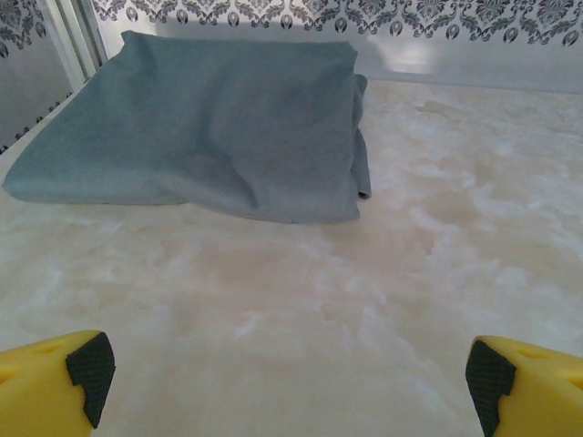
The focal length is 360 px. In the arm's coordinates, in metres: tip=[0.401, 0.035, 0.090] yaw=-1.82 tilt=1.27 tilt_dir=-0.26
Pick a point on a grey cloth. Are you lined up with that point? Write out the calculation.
Grey cloth: pixel (240, 127)
Where the gripper would land if lowered vertically: below the image
Error right in the image ≈ -0.033 m
Error up in the image ≈ 0.182 m
Image right, in the arm's axes = (cos(yaw), sin(yaw)) = (cos(-1.82), sin(-1.82)) = (-0.247, -0.969)
Image up, in the arm's axes = (-sin(yaw), cos(yaw)) = (0.969, -0.247)
Move = error right × image right + error up × image up = -0.033 × (-0.247, -0.969) + 0.182 × (0.969, -0.247) = (0.185, -0.013) m
Target = tip + move = (0.401, 0.035) + (0.185, -0.013) = (0.586, 0.022) m
Distance to move = √(0.185² + (-0.013)²) = 0.185 m
Lined up (within 0.02 m)? 0.185 ≥ 0.02, so no
